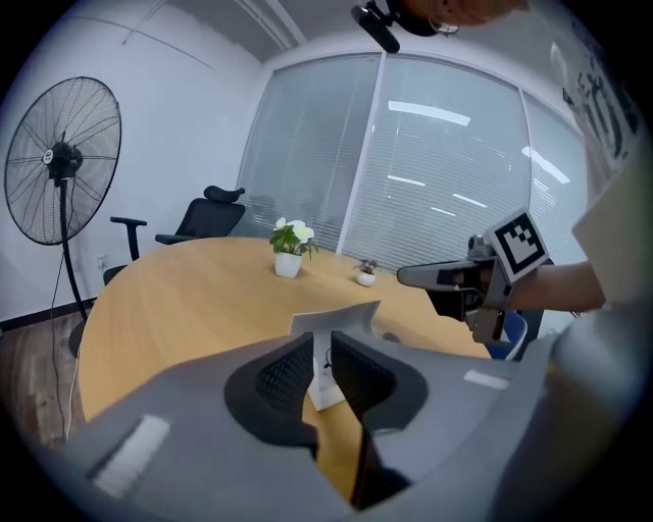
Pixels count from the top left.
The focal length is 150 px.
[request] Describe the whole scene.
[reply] A light wooden table with two small potted plants, one of them with white flowers, stands in a room with white walls and large windows covered by blinds. A black fan and a black office chair are on the left, while on the right a person's arm is next to a handheld gripper with a black-and-white square marker. The dark jaws of another gripper are in the foreground.
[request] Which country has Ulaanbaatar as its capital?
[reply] Mongolia
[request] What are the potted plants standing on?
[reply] A light wooden table
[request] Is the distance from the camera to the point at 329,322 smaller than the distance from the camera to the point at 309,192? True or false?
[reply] True
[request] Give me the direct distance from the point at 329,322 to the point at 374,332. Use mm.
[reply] About 114 millimeters, straight-line.
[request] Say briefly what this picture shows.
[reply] A wide-angle gripper camera view of an office-like room with a wooden table, potted plants, a fan and a person holding another gripper device.
